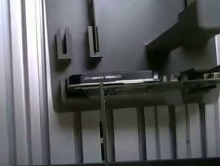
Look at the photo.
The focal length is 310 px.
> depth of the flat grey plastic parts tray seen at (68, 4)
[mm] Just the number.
378
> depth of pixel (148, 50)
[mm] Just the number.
381
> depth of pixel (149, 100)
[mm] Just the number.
380
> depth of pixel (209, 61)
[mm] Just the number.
405
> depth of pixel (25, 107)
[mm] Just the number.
363
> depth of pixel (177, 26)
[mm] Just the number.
289
